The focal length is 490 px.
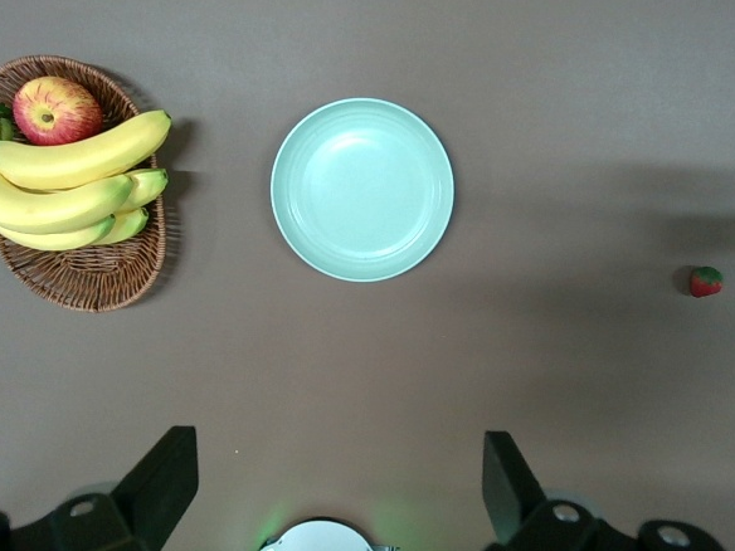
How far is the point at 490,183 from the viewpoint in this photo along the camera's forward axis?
1.783ft

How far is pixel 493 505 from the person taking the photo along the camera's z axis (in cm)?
13.6

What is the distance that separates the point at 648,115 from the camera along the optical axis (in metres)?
0.51

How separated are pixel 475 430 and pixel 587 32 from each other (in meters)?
0.48

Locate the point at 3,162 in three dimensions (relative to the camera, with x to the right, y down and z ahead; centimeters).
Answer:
(-35.6, -11.0, 47.6)

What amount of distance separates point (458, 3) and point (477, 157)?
15.7 cm

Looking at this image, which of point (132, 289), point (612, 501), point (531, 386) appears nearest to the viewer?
point (132, 289)

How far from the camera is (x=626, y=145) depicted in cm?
52.4

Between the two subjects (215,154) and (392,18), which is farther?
(215,154)

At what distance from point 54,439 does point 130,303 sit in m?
0.25

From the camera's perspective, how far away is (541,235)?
55.8cm

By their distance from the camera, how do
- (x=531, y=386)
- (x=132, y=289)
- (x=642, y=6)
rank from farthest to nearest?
(x=531, y=386)
(x=132, y=289)
(x=642, y=6)

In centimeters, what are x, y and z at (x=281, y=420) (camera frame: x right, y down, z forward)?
(-11.4, 19.3, 64.8)

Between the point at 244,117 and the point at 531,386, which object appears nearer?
the point at 244,117

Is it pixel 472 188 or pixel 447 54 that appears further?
pixel 472 188

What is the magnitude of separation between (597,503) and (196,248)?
0.63 metres

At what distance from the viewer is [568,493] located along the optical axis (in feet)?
2.17

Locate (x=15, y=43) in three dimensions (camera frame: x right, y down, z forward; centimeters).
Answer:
(-37.7, -24.9, 52.1)

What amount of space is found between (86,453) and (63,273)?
0.27 m

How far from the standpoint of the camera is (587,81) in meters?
0.51

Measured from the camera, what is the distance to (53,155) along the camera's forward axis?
1.548 ft

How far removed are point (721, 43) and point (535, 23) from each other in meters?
0.19

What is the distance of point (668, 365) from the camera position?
59.9 cm
